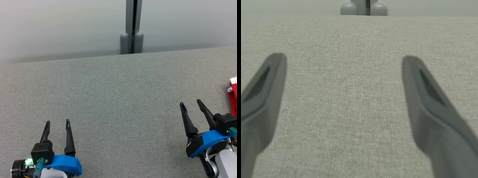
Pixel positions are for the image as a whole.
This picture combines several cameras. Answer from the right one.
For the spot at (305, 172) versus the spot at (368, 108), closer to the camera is the spot at (305, 172).
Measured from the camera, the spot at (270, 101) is 0.086 m away.
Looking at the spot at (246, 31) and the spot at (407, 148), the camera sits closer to the spot at (407, 148).
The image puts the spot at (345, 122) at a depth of 0.230 m.
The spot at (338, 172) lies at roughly 0.198 m from the camera.
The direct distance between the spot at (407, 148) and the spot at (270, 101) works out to 0.142 m.
